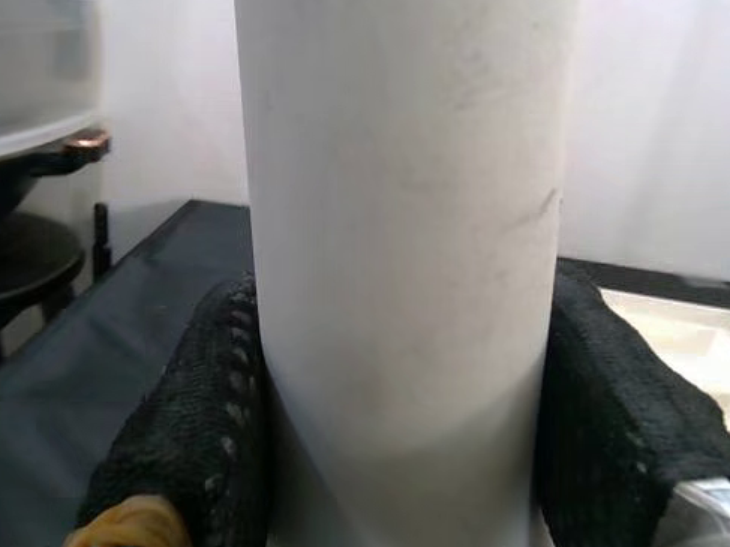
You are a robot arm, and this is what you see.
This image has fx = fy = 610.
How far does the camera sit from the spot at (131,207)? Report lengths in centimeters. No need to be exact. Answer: 80 cm
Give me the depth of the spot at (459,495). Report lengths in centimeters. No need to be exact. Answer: 7 cm
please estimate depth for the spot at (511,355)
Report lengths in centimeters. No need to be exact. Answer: 7 cm
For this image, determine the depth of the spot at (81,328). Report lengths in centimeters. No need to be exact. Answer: 44 cm
